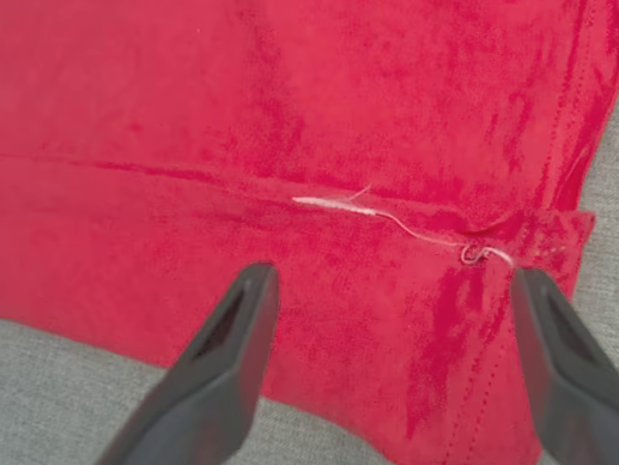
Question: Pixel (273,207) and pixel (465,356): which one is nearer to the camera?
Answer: pixel (465,356)

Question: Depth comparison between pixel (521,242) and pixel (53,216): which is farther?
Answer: pixel (53,216)

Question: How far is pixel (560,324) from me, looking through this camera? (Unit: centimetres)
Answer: 8.8 centimetres

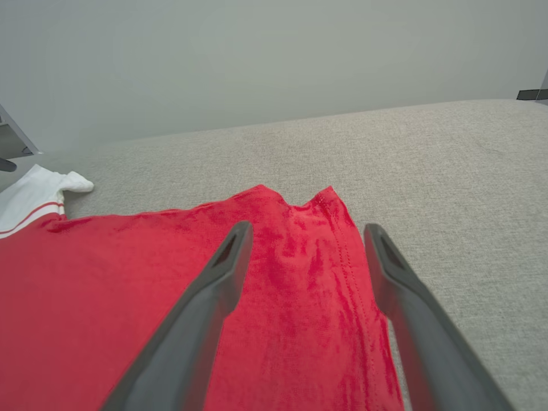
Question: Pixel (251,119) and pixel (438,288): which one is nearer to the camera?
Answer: pixel (438,288)

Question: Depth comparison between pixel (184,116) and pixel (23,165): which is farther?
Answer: pixel (184,116)

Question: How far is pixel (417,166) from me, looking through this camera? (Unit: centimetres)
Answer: 24.8 centimetres

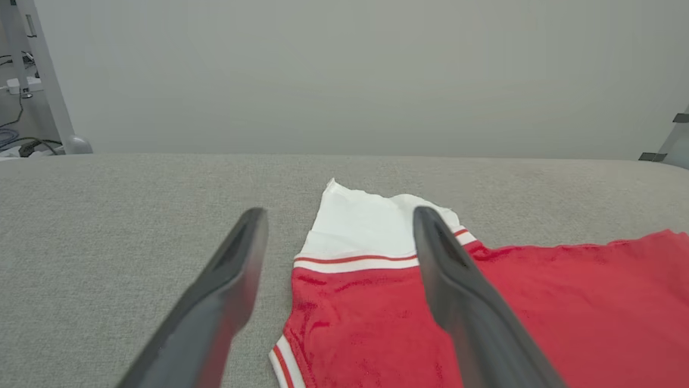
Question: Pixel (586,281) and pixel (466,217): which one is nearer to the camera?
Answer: pixel (586,281)

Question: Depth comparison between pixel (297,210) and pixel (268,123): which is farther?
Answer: pixel (268,123)

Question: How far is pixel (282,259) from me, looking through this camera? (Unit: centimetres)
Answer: 30.7 centimetres

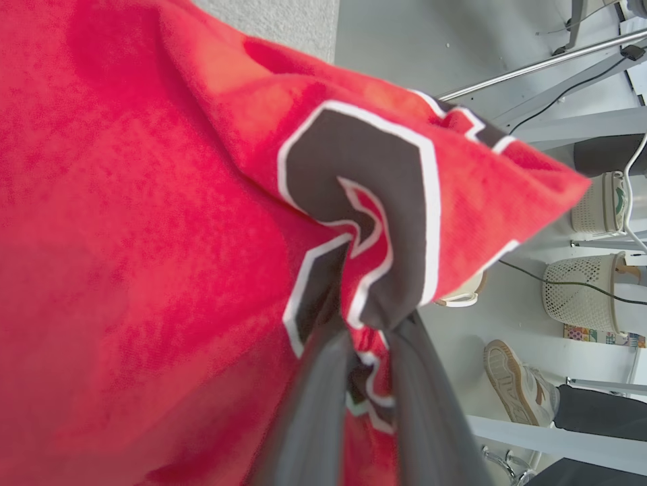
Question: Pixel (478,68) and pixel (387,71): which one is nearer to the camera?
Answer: pixel (387,71)

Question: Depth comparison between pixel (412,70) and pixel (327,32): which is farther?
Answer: pixel (412,70)

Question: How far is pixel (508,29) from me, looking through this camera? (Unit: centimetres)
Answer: 132.3 centimetres

